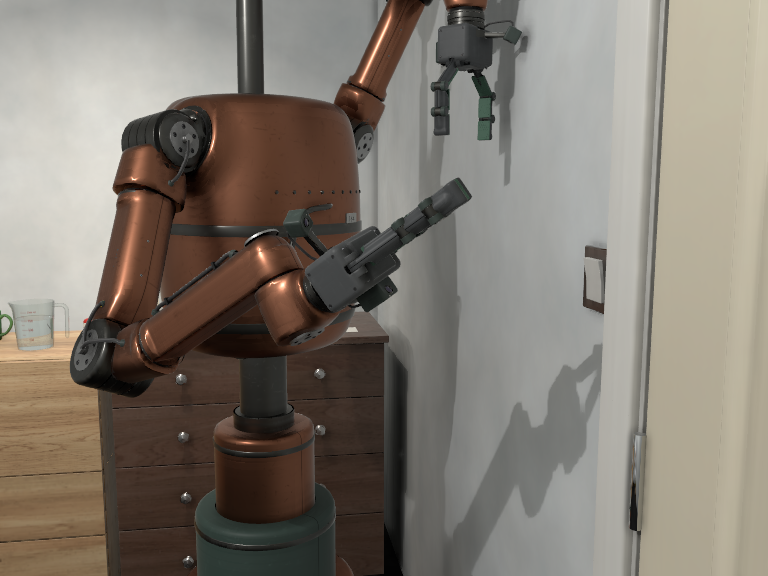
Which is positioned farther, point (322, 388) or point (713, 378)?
point (322, 388)

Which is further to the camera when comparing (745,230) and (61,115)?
(61,115)

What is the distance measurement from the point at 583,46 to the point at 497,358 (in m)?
0.623

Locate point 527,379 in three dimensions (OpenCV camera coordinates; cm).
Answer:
(24.7, 15.7, 124.2)

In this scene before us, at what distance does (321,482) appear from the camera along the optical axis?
226.7 centimetres

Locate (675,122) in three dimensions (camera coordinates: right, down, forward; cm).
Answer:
(23.8, -13.5, 58.9)

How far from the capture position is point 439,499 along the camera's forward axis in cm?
191.2

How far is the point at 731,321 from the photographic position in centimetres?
52.6

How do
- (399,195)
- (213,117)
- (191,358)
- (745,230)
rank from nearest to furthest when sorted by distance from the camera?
(745,230) < (213,117) < (191,358) < (399,195)

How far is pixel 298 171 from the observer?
1280 millimetres

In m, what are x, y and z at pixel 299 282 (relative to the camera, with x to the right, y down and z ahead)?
(-0.099, -0.006, 0.848)

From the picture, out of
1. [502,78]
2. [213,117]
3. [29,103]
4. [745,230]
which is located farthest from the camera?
[29,103]

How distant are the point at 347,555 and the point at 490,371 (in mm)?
1155

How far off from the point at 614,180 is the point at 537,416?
62.4 cm

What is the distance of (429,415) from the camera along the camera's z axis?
79.13 inches

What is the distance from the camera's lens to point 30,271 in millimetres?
2678

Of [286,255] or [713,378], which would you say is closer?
[713,378]

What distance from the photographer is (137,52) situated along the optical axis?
2.634 metres

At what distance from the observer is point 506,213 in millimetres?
1332

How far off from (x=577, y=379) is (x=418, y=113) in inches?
47.96

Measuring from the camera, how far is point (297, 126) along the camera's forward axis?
1.280 metres

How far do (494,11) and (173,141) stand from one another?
65.4cm

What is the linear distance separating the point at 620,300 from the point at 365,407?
5.457 ft
